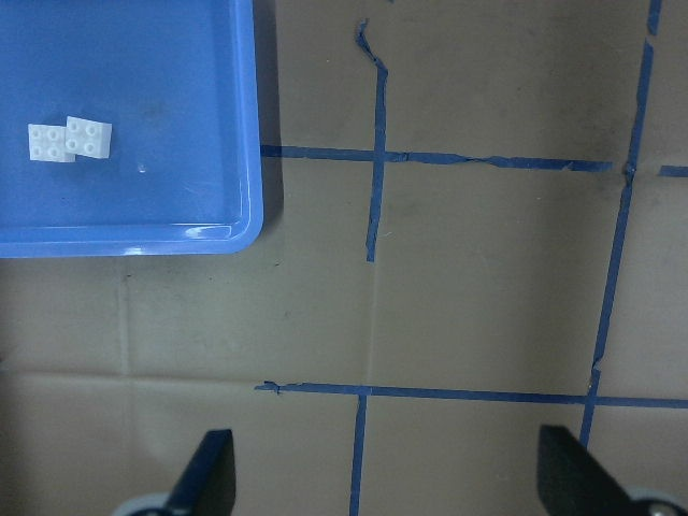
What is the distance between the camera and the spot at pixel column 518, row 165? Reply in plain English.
The camera is 46.9cm from the spot at pixel column 518, row 165.
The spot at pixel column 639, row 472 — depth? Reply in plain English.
It's about 54.0cm away.
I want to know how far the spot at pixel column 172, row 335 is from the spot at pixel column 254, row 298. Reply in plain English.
Estimated: 9.4cm.
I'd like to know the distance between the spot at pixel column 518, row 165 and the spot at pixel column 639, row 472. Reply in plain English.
Close to 36.4cm.
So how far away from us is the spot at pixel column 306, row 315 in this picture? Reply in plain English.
It's about 50.2cm away.
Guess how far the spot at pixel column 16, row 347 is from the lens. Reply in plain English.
Approximately 51.2cm.
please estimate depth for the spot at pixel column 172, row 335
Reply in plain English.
Approximately 50.8cm.
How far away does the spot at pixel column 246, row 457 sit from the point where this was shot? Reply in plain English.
It's about 53.7cm away.
